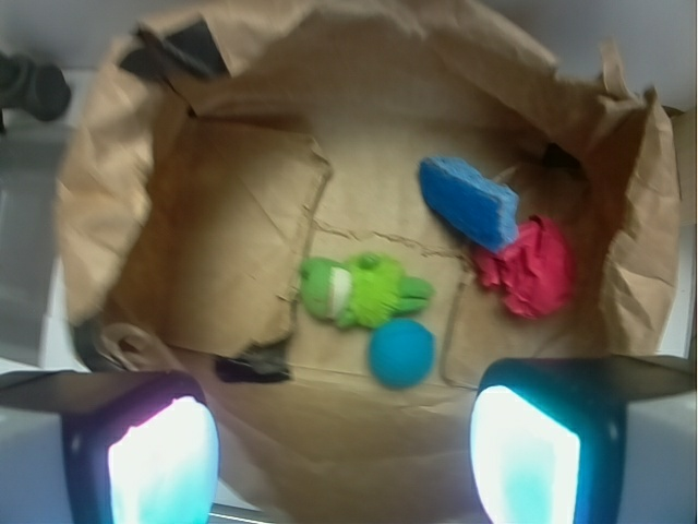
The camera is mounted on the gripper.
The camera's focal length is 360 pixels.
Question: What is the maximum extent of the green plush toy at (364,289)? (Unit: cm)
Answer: 7.8

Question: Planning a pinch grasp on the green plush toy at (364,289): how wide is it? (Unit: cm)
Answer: 4.4

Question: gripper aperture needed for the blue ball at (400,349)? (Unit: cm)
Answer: 3.8

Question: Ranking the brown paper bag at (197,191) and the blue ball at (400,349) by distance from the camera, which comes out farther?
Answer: brown paper bag

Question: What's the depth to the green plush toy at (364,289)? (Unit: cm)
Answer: 20.8

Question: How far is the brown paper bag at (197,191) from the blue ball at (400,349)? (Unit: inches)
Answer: 6.6

